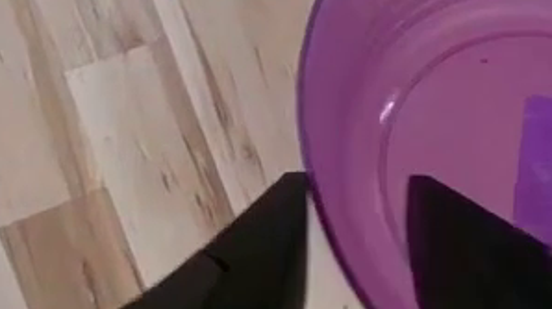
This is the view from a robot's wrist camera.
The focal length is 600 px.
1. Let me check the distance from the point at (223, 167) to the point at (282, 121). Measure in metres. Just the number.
0.033
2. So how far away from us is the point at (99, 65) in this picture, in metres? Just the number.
0.253
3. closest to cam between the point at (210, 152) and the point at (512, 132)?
point at (512, 132)
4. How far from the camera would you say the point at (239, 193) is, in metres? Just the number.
0.263
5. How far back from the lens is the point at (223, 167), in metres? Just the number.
0.262
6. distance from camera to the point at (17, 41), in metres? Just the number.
0.247
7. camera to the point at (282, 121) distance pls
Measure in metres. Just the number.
0.268
